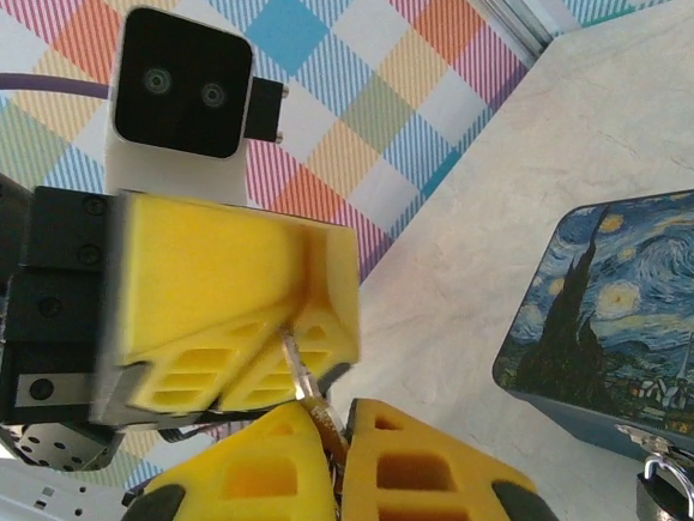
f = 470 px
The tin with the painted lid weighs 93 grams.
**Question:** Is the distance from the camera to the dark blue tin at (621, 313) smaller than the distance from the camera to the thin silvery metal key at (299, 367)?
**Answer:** nope

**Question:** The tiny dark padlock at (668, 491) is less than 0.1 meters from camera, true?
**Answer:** nope

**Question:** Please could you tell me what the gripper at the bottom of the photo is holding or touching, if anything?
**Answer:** It is touching a thin metal object that looks like a key, which the other gripper also seems to be holding.

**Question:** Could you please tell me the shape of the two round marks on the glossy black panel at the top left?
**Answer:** They are circular, with smaller rings inside them.

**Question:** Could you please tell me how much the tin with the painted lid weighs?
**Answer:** 93 grams

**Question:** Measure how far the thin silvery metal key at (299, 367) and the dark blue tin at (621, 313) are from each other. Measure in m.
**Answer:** 0.207 meters

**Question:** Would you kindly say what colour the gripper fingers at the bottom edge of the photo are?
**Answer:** They are yellow.

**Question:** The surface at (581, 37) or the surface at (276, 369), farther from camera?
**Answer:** the surface at (581, 37)

